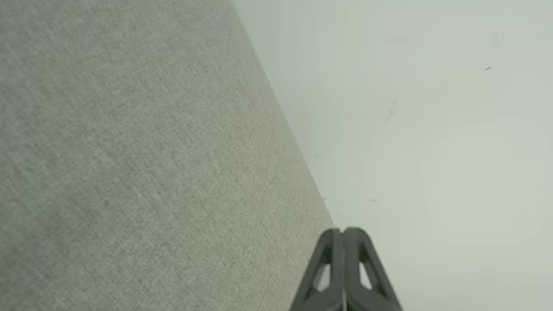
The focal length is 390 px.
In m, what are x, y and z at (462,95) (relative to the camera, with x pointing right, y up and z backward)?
(0.257, 0.084, -0.506)

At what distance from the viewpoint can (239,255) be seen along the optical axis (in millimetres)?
212

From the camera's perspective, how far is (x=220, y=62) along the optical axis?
0.881 ft

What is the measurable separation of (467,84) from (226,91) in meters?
0.381

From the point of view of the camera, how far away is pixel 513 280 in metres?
0.584

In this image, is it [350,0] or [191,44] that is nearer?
[191,44]

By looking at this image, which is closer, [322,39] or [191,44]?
[191,44]

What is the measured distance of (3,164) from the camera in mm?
131

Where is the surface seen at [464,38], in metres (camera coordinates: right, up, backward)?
(0.246, 0.155, -0.482)

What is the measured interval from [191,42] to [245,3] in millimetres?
341

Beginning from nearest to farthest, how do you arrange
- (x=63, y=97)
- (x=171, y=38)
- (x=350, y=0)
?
(x=63, y=97), (x=171, y=38), (x=350, y=0)

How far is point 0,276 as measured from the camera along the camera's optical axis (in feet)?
0.394

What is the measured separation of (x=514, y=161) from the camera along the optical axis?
1.691 feet

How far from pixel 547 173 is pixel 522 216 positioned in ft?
0.254

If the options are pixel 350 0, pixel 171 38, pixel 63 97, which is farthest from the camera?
pixel 350 0

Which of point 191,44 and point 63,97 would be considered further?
point 191,44

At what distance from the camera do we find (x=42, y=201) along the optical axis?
137 millimetres

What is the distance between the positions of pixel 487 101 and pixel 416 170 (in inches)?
5.52

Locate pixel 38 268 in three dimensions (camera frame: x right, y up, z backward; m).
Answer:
(-0.075, -0.036, -0.129)

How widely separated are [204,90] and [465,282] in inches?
22.93

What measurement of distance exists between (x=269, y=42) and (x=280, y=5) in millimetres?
52

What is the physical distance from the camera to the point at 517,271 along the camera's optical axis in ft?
1.889

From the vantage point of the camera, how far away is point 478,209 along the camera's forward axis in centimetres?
55.8
